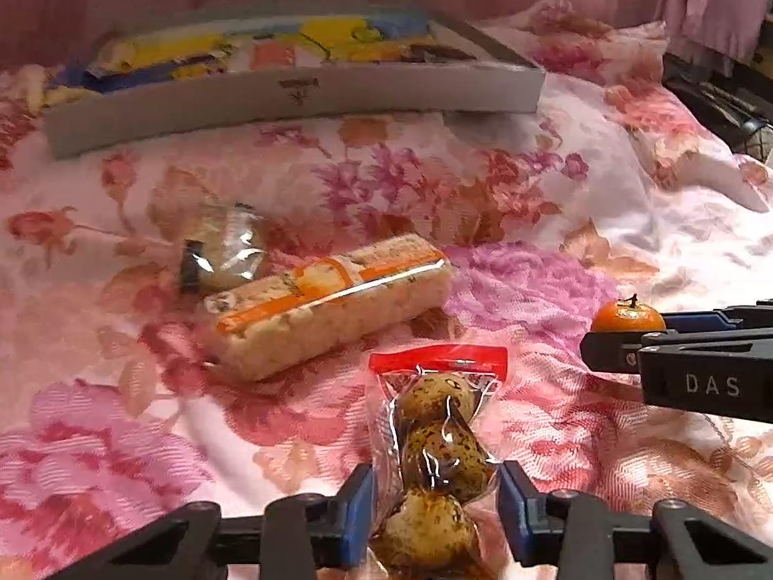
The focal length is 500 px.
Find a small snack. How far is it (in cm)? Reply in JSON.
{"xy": [264, 327], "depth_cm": 19.8}
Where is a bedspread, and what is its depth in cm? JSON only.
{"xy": [67, 408], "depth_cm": 17.3}
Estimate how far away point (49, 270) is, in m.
0.20
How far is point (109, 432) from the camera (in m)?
0.17
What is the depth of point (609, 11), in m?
0.48
